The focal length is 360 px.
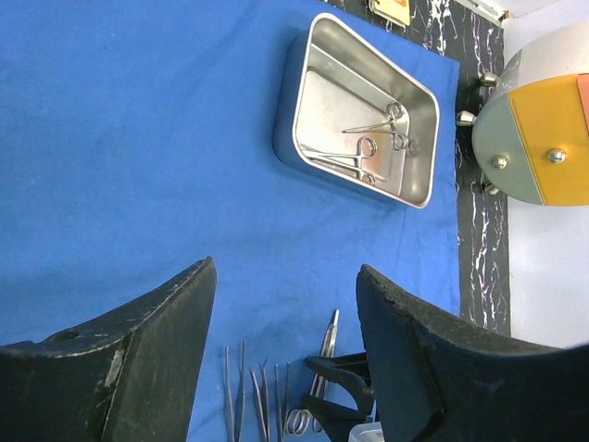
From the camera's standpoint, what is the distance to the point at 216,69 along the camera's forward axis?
1.100 feet

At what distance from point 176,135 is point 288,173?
0.12 m

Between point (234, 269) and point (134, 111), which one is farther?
point (234, 269)

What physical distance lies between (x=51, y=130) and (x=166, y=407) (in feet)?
0.79

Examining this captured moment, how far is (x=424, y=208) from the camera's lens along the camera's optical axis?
1.786 ft

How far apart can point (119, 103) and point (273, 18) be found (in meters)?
0.19

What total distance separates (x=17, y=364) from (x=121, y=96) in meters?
0.28

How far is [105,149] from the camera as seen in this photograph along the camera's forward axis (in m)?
0.28

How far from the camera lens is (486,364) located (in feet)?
0.16

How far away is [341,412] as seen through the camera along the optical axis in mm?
365

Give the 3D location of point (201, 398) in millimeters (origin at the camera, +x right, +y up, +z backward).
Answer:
(-84, -160, -322)

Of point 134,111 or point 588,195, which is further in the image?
point 588,195

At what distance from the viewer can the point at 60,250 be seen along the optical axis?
0.841 feet

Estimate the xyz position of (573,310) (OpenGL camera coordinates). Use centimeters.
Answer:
(55.8, -17.9, -72.6)

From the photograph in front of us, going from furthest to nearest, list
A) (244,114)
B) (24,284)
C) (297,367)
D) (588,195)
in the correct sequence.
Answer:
(588,195), (297,367), (244,114), (24,284)

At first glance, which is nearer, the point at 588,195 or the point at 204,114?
the point at 204,114

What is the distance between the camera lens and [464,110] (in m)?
0.64

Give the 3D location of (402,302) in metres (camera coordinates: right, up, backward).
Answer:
(0.029, -0.022, -0.098)

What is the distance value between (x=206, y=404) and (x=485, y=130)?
1.811ft

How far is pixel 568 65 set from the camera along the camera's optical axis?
0.49m

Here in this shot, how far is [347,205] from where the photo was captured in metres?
0.44

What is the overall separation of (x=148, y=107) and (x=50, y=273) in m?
0.15

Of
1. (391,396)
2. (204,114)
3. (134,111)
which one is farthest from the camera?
(204,114)
